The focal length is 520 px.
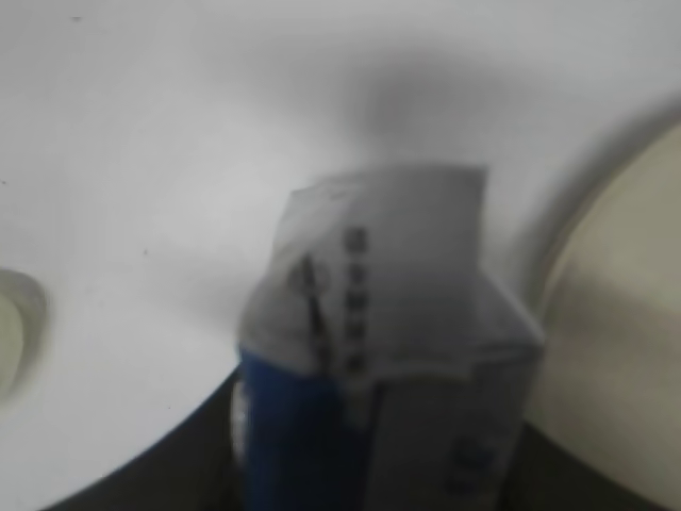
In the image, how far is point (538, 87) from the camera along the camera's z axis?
0.536 ft

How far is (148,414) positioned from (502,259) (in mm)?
134

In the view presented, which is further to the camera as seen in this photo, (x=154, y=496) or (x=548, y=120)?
(x=548, y=120)

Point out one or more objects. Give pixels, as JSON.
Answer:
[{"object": "milk", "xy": [416, 277]}]

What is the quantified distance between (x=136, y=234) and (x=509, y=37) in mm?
136

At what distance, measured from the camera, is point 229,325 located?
18.2cm

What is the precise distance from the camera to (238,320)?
7.09 inches

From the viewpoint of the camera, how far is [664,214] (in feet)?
0.529

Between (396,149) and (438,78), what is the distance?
2.6 cm

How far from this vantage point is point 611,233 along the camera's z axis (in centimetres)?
16.3

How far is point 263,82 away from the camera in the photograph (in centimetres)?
16.8

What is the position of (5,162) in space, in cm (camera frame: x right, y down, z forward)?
(-11.2, -2.5, 17.7)

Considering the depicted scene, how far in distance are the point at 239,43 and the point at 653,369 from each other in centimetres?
16.7

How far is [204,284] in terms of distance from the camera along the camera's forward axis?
181 mm

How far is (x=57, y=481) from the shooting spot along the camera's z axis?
19.1 centimetres

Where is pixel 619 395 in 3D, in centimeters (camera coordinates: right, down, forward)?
(8.9, 5.0, 16.8)

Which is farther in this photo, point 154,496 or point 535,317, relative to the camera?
point 535,317
